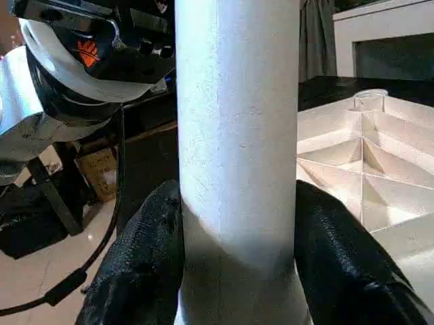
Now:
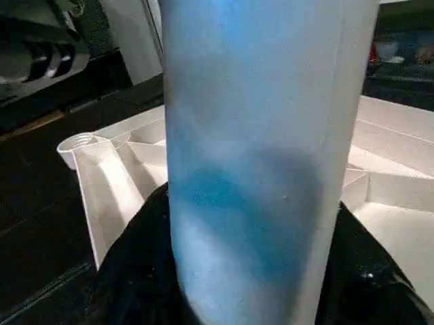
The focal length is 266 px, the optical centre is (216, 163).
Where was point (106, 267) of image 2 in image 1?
on the gripper
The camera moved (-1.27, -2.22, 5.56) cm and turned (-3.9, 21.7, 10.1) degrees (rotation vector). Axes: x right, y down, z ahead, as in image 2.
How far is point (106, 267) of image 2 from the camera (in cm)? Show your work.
Match in image 1: it moves with the camera, so can't triangulate
Estimated depth ≈ 6.3 cm
